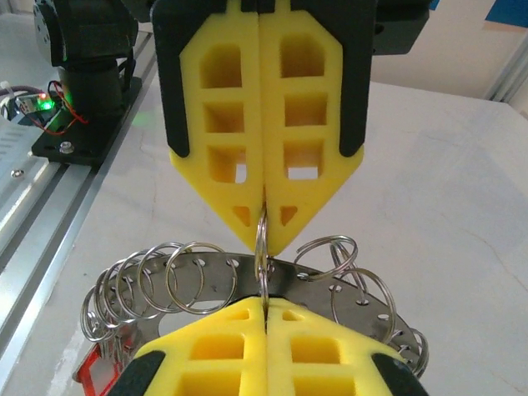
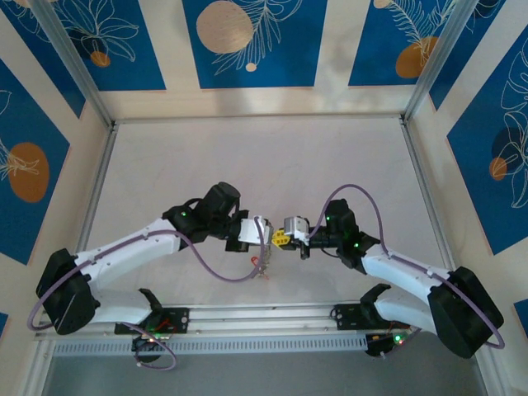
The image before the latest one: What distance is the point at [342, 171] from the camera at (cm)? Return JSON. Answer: {"value_cm": 8.4}
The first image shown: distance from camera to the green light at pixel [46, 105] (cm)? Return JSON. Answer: {"value_cm": 37.6}
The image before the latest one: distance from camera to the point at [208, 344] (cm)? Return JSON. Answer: {"value_cm": 7.2}
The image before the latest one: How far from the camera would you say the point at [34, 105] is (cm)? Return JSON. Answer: {"value_cm": 36.0}
